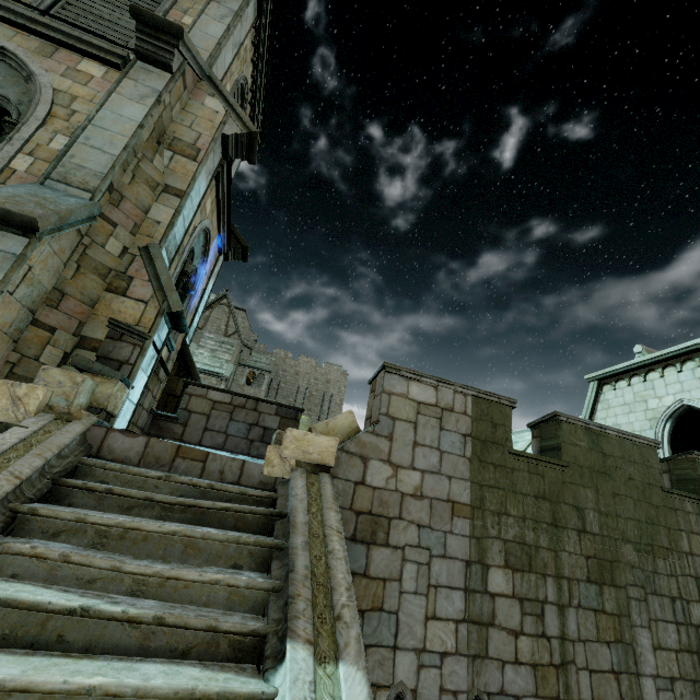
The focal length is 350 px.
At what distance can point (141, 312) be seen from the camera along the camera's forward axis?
227 inches

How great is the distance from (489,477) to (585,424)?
7.65 ft

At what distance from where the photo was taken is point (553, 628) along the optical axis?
4645 mm

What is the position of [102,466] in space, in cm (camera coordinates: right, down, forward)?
(-255, 120, 361)

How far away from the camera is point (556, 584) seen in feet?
16.0

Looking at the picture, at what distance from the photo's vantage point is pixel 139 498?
3348 mm

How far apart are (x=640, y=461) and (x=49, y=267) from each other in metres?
9.92

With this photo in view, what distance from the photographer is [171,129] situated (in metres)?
7.25

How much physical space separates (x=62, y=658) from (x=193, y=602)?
78cm

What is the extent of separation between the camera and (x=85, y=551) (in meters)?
2.70

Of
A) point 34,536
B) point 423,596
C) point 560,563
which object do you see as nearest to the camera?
point 34,536

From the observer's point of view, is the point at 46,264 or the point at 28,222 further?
the point at 46,264

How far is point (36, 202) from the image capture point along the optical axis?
466 cm

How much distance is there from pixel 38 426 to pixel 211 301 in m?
37.6

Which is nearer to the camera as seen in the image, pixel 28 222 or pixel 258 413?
pixel 28 222

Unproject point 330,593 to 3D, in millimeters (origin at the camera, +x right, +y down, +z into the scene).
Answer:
(-156, 1977, 2844)

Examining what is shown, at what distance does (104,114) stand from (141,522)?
22.4ft

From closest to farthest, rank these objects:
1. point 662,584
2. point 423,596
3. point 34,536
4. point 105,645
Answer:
point 105,645 < point 34,536 < point 423,596 < point 662,584

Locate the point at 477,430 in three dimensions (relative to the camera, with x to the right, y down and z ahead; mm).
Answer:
(1960, 1236, 5383)

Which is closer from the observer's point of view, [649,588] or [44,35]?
[649,588]

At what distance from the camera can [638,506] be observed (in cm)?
580

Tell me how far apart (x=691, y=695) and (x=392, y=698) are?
457 centimetres

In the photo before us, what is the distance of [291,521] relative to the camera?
344cm
